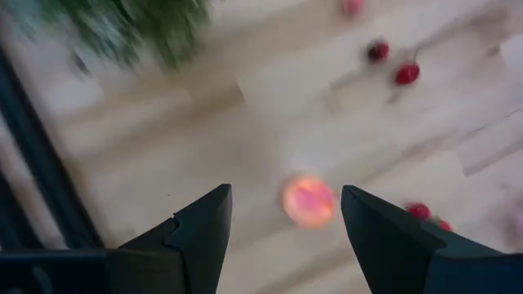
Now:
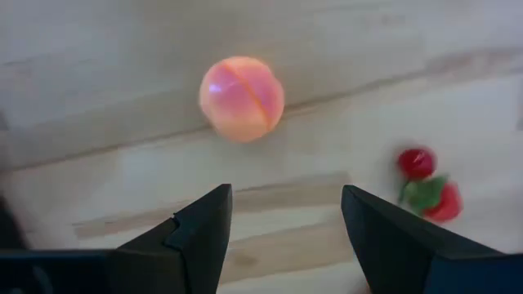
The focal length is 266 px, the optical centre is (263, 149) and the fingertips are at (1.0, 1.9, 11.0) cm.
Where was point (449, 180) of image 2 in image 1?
[440, 220]
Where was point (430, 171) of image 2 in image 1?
[428, 216]
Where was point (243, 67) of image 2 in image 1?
[311, 185]
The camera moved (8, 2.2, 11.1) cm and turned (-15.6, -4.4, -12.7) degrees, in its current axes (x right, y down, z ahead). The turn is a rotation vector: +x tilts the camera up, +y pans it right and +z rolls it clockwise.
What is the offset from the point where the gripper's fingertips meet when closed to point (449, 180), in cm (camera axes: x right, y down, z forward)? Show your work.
In image 1: (440, 220)
Lens distortion: small
Corrected for the turn = (440, 220) rotated by (15.6, 4.4, 12.7) degrees = (448, 187)
Disparity in y = 187 − 180 = 7 px, too small to triangulate
Depth ≈ 21.6 cm
Right of the camera ≈ 15.3 cm
Down from the camera ≈ 2.6 cm
Offset = (right, down, depth) − fingertips = (15.3, 2.6, 21.6) − (1.0, 1.9, 11.0) = (14.3, 0.7, 10.6) cm
Would closing now pinch that exact spot? no
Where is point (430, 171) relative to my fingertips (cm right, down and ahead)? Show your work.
In image 1: (428, 216)
Lens distortion: small, but there's too little parallax to triangulate reliably
Depth ≈ 20.6 cm
Right of the camera ≈ 13.1 cm
Down from the camera ≈ 1.7 cm
Offset = (right, down, depth) − fingertips = (13.1, 1.7, 20.6) − (1.0, 1.9, 11.0) = (12.1, -0.2, 9.6) cm
Would closing now pinch that exact spot? no
